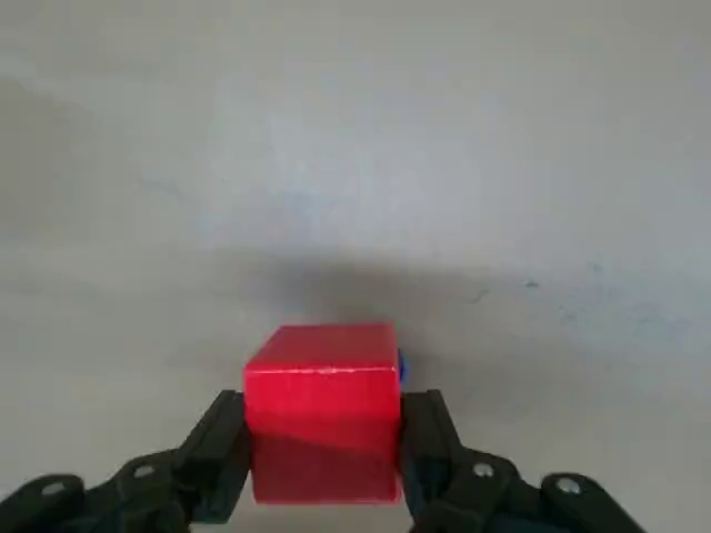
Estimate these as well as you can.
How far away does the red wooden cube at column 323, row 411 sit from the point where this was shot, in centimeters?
The red wooden cube at column 323, row 411 sits about 13 cm away.
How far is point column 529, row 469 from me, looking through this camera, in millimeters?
274 mm or so.
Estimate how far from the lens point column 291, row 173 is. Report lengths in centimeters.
Estimated at 26 cm.
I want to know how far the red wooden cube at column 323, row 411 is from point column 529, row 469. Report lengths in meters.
It's about 0.21 m.
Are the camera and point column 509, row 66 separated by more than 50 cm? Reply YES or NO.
NO
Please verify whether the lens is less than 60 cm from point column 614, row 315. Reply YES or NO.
YES
